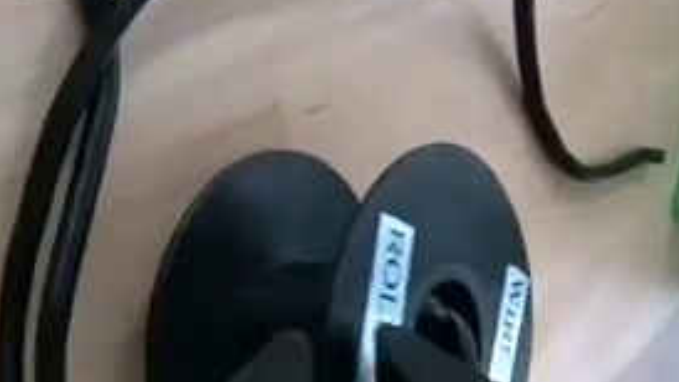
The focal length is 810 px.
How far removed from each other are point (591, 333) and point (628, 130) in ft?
0.204

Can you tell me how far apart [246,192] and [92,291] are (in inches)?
1.35

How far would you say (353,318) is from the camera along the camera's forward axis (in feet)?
0.359

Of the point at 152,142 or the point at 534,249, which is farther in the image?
the point at 534,249

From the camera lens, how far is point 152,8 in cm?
13.5

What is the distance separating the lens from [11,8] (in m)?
0.118

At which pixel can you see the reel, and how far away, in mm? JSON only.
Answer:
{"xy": [415, 303], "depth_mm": 122}

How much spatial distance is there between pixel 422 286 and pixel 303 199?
0.042 meters

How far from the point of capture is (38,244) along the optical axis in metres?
0.123

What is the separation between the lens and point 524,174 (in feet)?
0.708

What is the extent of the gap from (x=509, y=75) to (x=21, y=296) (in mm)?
133

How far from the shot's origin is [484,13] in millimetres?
197

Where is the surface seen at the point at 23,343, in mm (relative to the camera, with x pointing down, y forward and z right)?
(24, 124, -51)

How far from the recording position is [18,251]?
0.121 m

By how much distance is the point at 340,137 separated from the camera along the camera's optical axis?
169mm

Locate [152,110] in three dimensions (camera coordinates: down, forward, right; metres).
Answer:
(-0.014, 0.137, -0.033)

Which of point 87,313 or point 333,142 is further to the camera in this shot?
point 333,142

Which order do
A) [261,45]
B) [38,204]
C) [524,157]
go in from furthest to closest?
[524,157] > [261,45] > [38,204]
